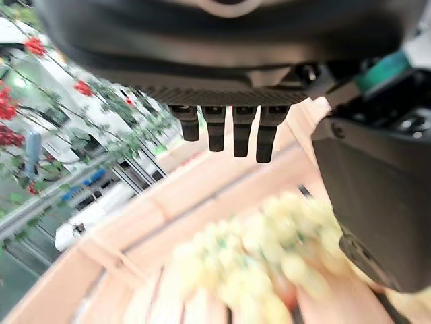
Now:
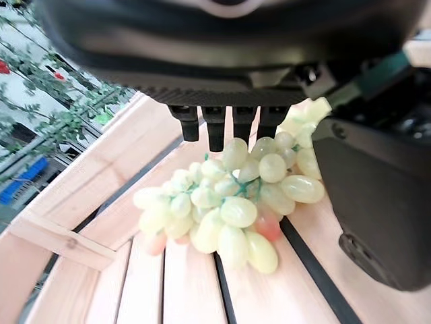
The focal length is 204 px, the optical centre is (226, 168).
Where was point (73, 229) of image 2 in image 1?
[122, 251]
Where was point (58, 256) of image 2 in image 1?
[105, 270]
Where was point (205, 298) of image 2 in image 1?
out of view
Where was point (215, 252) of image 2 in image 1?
[229, 311]
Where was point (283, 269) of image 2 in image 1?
out of view
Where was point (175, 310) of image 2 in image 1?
out of view
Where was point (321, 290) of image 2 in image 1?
out of view
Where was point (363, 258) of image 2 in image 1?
on the gripper
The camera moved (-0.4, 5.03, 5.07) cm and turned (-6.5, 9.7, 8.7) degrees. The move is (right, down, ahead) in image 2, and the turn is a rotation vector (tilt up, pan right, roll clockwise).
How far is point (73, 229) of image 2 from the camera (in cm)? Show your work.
In image 1: (122, 251)
Lens distortion: small
With the camera's turn undone = (122, 251) rotated by (6.5, -9.7, -8.7) degrees = (94, 250)
Shift in x = 94 − 73 = 21 px
Pixels from centre = 94 − 226 = -132 px
Depth = (focal length × move right − pixels from centre × move ahead) / shift = (204 × (-0.4) − (-132) × 5.07) / 21 = (-81.6 − (-669.24)) / 21 = 587.64 / 21 = 28.0 cm
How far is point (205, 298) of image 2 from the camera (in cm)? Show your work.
In image 1: out of view, so can't triangulate
Estimated depth ≈ 14.8 cm
